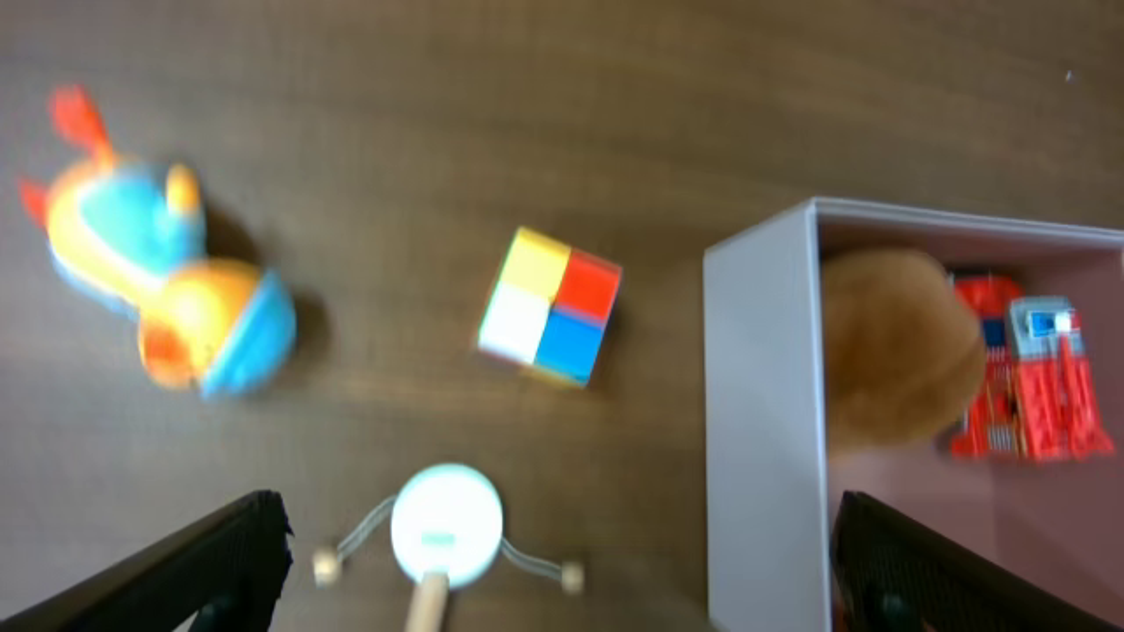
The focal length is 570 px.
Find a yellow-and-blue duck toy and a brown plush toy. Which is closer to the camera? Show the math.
Yellow-and-blue duck toy: at (118, 216), depth ≈ 20.7 cm
Brown plush toy: at (903, 341), depth ≈ 24.5 cm
Compare the depths: 20.7 < 24.5
Closer to the camera: yellow-and-blue duck toy
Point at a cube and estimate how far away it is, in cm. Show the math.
Pixel: (552, 301)
Opposite edges: (528, 368), (573, 250)
Size in the image = √((573 − 528)² + (368 − 250)²) = 126 px
True size ≈ 5.4 cm
Depth = focal length × true size ÷ size in the image = 570 × 5.4 ÷ 126 = 24.4 cm
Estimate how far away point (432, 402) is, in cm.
27.2
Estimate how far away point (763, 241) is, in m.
0.254
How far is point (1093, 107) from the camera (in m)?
0.396
